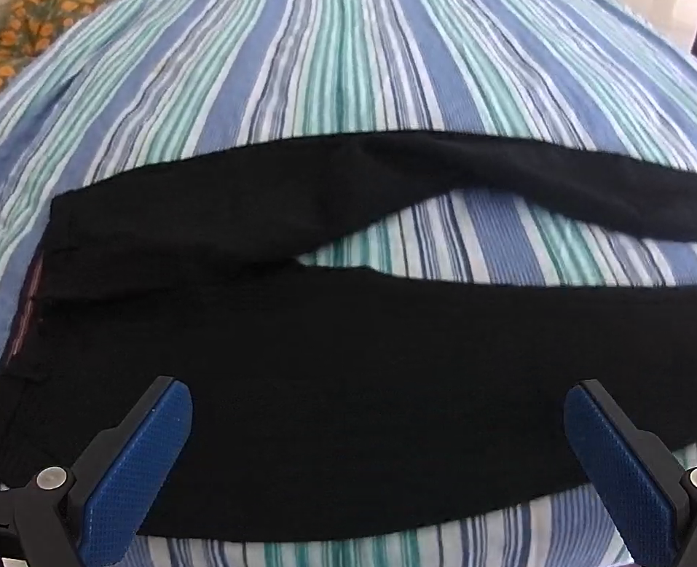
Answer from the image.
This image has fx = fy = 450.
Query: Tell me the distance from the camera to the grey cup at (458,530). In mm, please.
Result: I can't answer that: there isn't a grey cup in the photo.
Query: From where this photo was taken, how far away is the black pants at (382,355) (mm)?
Result: 321 mm from the camera.
